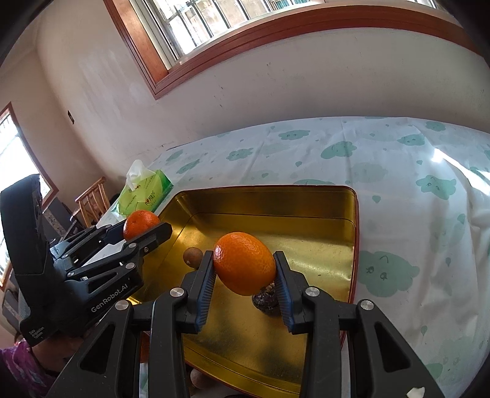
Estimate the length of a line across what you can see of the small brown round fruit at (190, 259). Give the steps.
Actual span ≈ 2.4 cm
Edge pixels: (188, 266), (196, 247)
Span in the image = √((196 − 188)² + (266 − 247)²) = 21 px
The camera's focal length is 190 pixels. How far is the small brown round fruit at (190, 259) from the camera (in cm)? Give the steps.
Depth = focal length × actual span ÷ span in the image = 190 × 2.4 ÷ 21 = 21.7 cm
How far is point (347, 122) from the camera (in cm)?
33.0
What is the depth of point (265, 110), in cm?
55.5
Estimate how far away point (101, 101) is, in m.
0.905
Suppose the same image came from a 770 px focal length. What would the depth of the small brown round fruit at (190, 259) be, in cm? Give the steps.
Depth = focal length × actual span ÷ span in the image = 770 × 2.4 ÷ 21 = 88.0 cm
